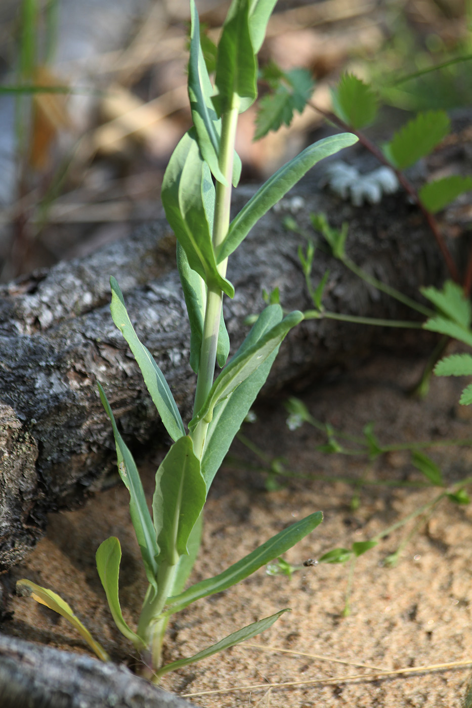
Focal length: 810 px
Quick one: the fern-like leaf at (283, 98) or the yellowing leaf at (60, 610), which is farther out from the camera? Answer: fern-like leaf
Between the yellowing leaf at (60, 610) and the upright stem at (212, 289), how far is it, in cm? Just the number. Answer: 9.9
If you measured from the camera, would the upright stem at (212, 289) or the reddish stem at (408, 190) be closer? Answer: upright stem
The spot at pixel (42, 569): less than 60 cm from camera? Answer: Yes.
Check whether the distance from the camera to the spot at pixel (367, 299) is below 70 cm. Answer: Yes.
